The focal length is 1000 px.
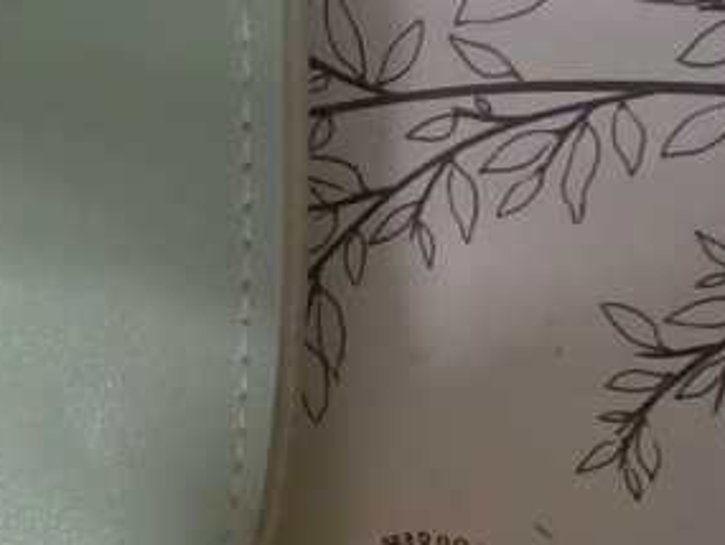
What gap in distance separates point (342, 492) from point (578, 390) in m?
0.022

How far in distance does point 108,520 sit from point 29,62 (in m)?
0.043

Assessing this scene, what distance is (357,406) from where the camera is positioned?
0.088 m

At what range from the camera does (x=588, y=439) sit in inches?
3.25

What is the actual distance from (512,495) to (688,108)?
0.109ft

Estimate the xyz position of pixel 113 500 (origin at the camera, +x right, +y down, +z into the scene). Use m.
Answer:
(-0.023, 0.021, 0.090)

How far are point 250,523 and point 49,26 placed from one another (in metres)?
0.047

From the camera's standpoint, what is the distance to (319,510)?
89mm

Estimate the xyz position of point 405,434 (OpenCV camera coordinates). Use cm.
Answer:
(0.3, 1.4, 8.7)

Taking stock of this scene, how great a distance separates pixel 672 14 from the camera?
0.079 meters

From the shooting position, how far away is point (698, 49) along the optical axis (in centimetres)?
7.9

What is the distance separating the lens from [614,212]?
8.1 cm

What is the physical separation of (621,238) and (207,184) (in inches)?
1.31

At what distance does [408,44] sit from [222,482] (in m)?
0.040

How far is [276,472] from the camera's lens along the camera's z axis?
0.278 ft

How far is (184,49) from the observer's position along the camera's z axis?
0.273 feet

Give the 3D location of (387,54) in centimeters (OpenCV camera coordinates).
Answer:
(0.2, -1.8, 8.5)

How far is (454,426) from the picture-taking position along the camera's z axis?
0.086 meters
